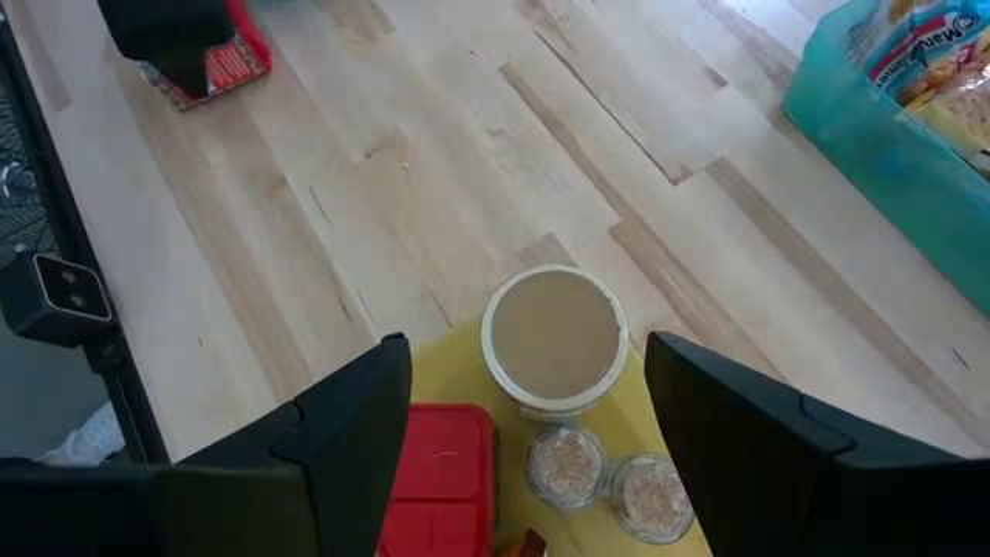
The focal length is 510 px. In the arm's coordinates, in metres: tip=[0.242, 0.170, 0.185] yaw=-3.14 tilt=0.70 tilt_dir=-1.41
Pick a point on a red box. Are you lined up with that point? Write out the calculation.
Red box: at (441, 466)
Spot straight below the gripper: (549, 399)
Offset right in the picture ≈ -0.046 m
Offset up in the picture ≈ -0.025 m
Picture right, in the arm's axes = (cos(yaw), sin(yaw)) = (cos(-3.14), sin(-3.14)) = (-1.000, -0.002)
Picture up, in the arm's axes = (-sin(yaw), cos(yaw)) = (0.002, -1.000)
Move = offset right × picture right + offset up × picture up = -0.046 × (-1.000, -0.002) + (-0.025) × (0.002, -1.000) = (0.046, 0.025) m
New position = tip + move = (0.242, 0.170) + (0.046, 0.025) = (0.288, 0.195) m
Distance to move = √(0.046² + 0.025²) = 0.052 m
Lined up (within 0.02 m)? 0.052 ≥ 0.02, so no
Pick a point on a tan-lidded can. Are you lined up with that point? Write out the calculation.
Tan-lidded can: at (556, 341)
Spot straight below the gripper: (549, 399)
Offset right in the picture ≈ 0.004 m
Offset up in the picture ≈ 0.023 m
Picture right, in the arm's axes = (cos(yaw), sin(yaw)) = (cos(-3.14), sin(-3.14)) = (-1.000, -0.002)
Picture up, in the arm's axes = (-sin(yaw), cos(yaw)) = (0.002, -1.000)
Move = offset right × picture right + offset up × picture up = 0.004 × (-1.000, -0.002) + 0.023 × (0.002, -1.000) = (-0.004, -0.023) m
New position = tip + move = (0.242, 0.170) + (-0.004, -0.023) = (0.238, 0.147) m
Distance to move = √((-0.004)² + (-0.023)²) = 0.023 m
Lined up (within 0.02 m)? 0.023 ≥ 0.02, so no
